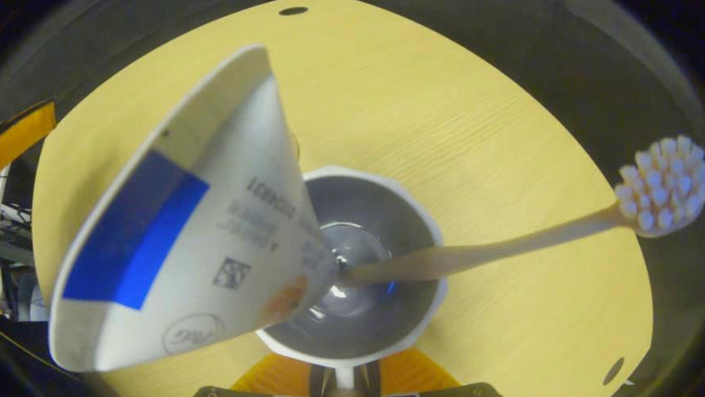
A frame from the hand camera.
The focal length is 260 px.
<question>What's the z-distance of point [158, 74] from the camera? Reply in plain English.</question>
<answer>Point [158, 74] has a depth from the camera of 0.277 m.</answer>
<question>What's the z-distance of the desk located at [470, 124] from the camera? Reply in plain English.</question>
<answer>The desk located at [470, 124] has a depth from the camera of 0.241 m.</answer>
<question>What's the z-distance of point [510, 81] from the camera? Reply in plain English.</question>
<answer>Point [510, 81] has a depth from the camera of 0.284 m.</answer>
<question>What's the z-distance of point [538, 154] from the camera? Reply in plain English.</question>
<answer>Point [538, 154] has a depth from the camera of 0.231 m.</answer>
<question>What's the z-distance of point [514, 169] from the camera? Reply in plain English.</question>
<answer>Point [514, 169] has a depth from the camera of 0.220 m.</answer>
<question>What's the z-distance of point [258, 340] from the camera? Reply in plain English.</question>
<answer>Point [258, 340] has a depth from the camera of 0.156 m.</answer>
